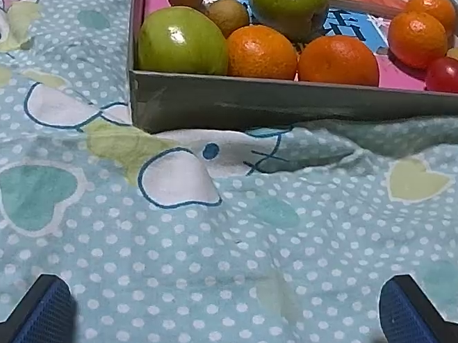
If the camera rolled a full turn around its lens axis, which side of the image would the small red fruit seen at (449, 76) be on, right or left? right
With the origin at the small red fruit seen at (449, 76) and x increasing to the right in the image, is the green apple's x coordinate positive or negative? negative
